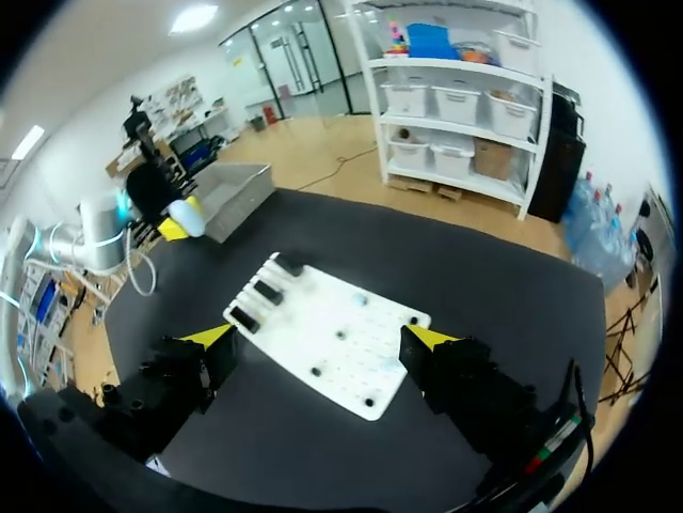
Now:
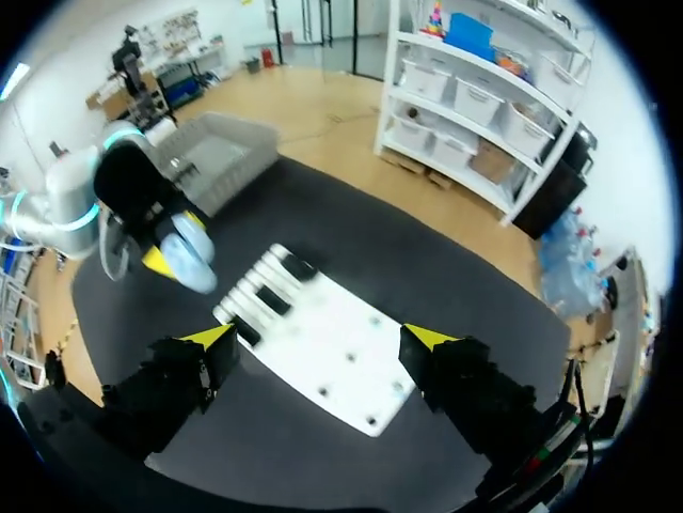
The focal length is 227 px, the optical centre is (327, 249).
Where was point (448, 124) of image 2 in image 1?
[441, 135]
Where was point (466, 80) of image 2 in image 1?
[442, 86]
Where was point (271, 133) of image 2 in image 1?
[265, 166]
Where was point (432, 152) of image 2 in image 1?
[435, 167]
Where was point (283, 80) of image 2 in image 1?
[288, 133]
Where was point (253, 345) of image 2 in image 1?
[253, 333]
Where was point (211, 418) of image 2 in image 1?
[215, 411]
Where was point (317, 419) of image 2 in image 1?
[314, 405]
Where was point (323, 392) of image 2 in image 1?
[316, 372]
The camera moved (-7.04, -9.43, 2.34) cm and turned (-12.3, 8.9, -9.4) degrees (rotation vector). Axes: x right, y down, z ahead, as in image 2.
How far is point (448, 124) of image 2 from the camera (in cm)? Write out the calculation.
In image 1: (441, 135)
Lens distortion: too large to triangulate
Depth by eye ~ 122.1 cm
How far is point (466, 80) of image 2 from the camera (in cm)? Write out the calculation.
In image 1: (442, 86)
Lens distortion: too large to triangulate
Depth by eye ~ 81.5 cm
